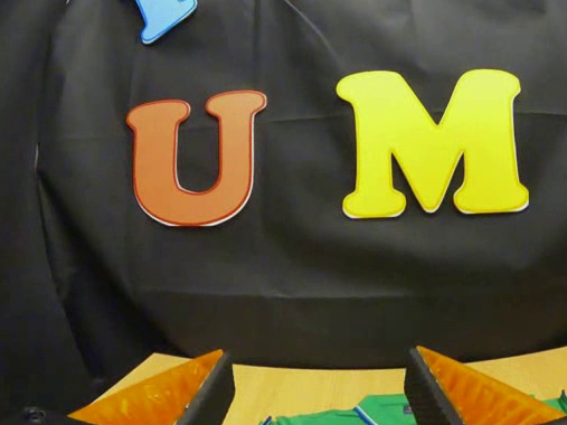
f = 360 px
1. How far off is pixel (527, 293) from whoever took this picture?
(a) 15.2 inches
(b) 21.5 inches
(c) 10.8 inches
b
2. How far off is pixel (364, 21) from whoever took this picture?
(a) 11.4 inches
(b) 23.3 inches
b
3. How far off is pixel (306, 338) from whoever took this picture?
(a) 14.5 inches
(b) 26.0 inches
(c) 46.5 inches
b
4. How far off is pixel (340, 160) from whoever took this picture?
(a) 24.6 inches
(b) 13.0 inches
a
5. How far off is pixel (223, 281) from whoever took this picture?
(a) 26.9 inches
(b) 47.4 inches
a
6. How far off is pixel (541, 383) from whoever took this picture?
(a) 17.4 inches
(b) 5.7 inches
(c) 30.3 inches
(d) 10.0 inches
a
